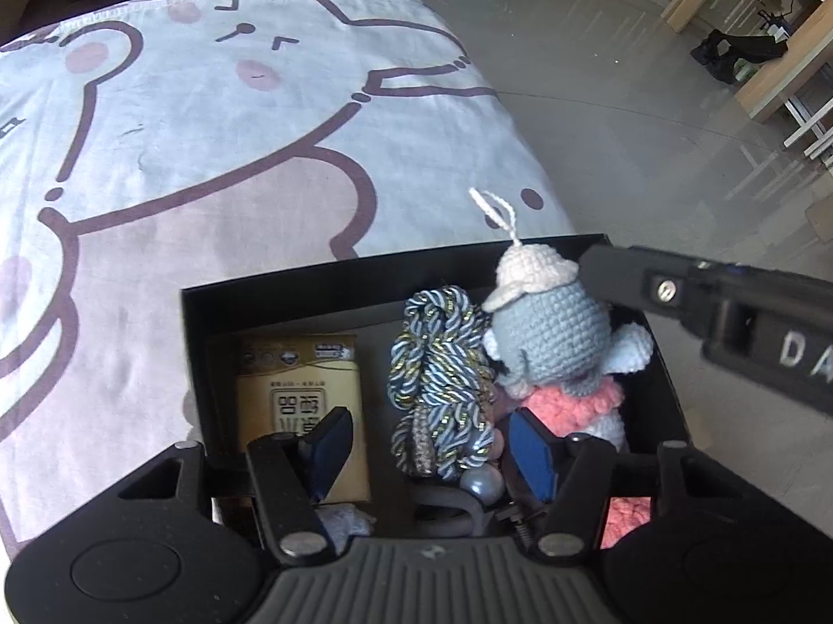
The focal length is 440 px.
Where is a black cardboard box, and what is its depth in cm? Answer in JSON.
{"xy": [360, 297], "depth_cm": 18.3}
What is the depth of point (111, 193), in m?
0.20
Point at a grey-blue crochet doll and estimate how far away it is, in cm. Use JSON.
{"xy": [551, 333], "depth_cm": 17.0}
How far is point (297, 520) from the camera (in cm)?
6.7
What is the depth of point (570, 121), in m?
0.67
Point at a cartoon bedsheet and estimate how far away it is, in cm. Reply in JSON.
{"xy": [152, 147], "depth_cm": 22.0}
